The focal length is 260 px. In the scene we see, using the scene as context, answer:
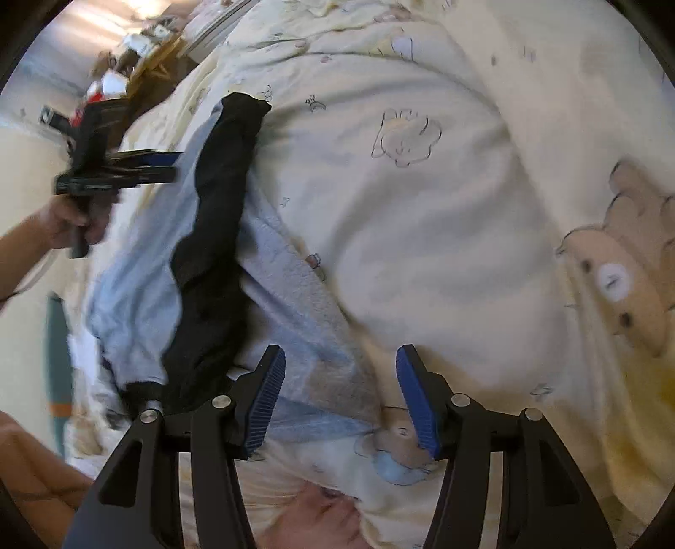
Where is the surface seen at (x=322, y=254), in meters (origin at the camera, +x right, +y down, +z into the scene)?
(-0.008, -0.018, 0.169)

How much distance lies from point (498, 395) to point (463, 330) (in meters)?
0.042

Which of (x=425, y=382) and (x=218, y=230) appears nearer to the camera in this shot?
(x=425, y=382)

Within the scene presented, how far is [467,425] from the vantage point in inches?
2.59

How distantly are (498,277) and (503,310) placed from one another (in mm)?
18

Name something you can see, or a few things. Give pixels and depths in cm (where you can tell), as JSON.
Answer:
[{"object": "cluttered table", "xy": [142, 65]}, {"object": "cream duvet", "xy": [422, 232]}, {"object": "shirt", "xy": [135, 275]}, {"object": "black sleeve", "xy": [215, 210], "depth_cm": 19.0}]

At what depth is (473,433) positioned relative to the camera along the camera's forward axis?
2.43 inches

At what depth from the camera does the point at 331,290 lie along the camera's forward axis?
0.164 m

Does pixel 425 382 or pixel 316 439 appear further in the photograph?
pixel 316 439

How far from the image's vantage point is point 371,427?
13.4 cm

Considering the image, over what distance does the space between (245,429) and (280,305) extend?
10.3 centimetres

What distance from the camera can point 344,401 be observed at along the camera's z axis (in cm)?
13.6

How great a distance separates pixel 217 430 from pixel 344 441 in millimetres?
104

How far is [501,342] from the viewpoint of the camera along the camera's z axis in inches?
4.51

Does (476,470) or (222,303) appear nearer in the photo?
(476,470)

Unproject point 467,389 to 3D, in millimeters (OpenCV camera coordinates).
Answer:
(71, 58, 119)

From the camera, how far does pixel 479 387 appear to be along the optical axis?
116 millimetres

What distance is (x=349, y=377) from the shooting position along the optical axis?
0.459ft
